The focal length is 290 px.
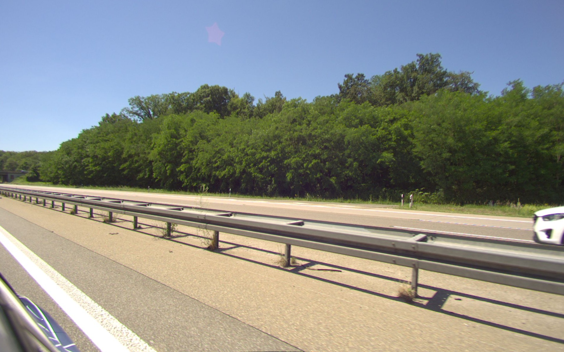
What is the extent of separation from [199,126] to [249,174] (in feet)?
46.3

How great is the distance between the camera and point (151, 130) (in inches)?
2335

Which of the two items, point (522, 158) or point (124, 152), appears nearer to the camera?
point (522, 158)

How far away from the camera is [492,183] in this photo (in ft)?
113

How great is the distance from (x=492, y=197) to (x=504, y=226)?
26850mm

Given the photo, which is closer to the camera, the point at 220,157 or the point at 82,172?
the point at 220,157

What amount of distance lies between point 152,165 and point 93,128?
2715 cm

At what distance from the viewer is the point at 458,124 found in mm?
31635

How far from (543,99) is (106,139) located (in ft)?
264

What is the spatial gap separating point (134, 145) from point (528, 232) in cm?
6592

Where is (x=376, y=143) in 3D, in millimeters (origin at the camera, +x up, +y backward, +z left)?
(3891, -36837, -12364)

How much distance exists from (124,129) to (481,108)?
6928 cm

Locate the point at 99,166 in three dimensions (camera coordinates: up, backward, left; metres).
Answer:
(2.06, -73.24, 44.64)

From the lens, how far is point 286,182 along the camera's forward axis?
4183cm

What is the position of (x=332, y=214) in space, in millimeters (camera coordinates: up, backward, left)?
(-2045, -15643, -2899)

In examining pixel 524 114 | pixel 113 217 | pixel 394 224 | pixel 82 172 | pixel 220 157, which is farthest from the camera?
pixel 82 172

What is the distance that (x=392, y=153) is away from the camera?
39.8 metres

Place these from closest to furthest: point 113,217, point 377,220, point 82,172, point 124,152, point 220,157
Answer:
point 113,217
point 377,220
point 220,157
point 124,152
point 82,172

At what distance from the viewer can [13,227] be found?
926 cm

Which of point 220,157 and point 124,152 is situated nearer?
point 220,157

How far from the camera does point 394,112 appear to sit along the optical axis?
4091cm

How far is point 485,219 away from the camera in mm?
14682

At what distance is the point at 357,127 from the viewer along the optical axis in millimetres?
39413
